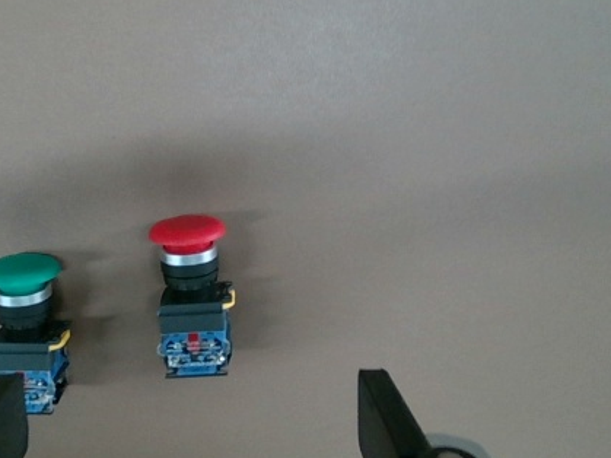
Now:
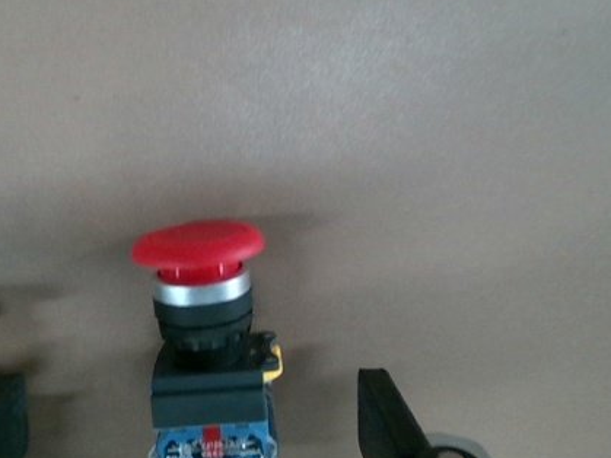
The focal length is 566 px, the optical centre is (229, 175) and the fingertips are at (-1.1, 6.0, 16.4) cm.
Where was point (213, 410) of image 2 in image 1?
[194, 324]
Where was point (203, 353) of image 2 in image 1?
[189, 292]
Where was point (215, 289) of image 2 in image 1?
[196, 256]
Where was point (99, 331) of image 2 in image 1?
[127, 279]
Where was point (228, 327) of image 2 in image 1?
[203, 278]
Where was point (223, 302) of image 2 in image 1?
[201, 264]
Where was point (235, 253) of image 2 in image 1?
[208, 236]
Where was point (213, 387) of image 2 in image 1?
[194, 311]
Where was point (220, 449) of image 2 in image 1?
[198, 346]
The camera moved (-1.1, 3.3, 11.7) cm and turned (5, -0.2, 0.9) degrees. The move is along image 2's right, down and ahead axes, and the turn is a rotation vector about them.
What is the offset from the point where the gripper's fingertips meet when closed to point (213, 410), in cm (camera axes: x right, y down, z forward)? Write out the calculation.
In image 1: (194, 324)
Lens distortion: small
Without the rotation = (194, 324) rotated by (-5, 0.2, -0.9) degrees = (198, 379)
Disparity in y = 379 - 410 = -31 px
Pixels from centre = 379 - 175 = 204 px
Depth = (focal length × move down - pixels from centre × move ahead) / disparity = (566 × 3.3 - 204 × 11.7) / (-31) = (1867.8 - 2386.8) / (-31) = -519 / (-31) = 16.7 cm
Right of the camera = (x - centre x) × depth / focal length = (213 - 229) × 16.7 / 566 = -0.5 cm
Down from the camera = (y - centre y) × depth / focal length = (410 - 175) × 16.7 / 566 = 6.9 cm
Offset = (right, down, depth) - fingertips = (-0.5, 6.9, 16.7) - (-1.1, 6.0, 16.4) = (0.6, 0.9, 0.3) cm
Between the fingers? maybe
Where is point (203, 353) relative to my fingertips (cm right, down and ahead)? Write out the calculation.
In image 1: (189, 292)
Lens distortion: small
Without the rotation = (189, 292) rotated by (-5, 0.2, -0.9) degrees = (192, 345)
Disparity in x = 192 - 203 = -11 px
Pixels from centre = 192 - 229 = -37 px
Depth = (focal length × move right - pixels from centre × move ahead) / disparity = (566 × (-1.1) - (-37) × 11.7) / (-11) = (-622.6 - (-432.9)) / (-11) = -189.7 / (-11) = 17.2 cm
Right of the camera = (x - centre x) × depth / focal length = (203 - 229) × 17.2 / 566 = -0.8 cm
Down from the camera = (y - centre y) × depth / focal length = (353 - 175) × 17.2 / 566 = 5.4 cm
Offset = (right, down, depth) - fingertips = (-0.8, 5.4, 17.2) - (-1.1, 6.0, 16.4) = (0.3, -0.6, 0.8) cm
Between the fingers? maybe
